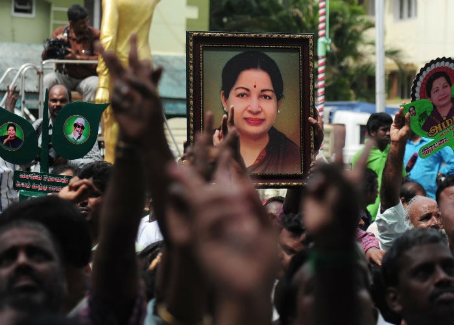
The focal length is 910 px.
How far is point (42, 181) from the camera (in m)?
5.148
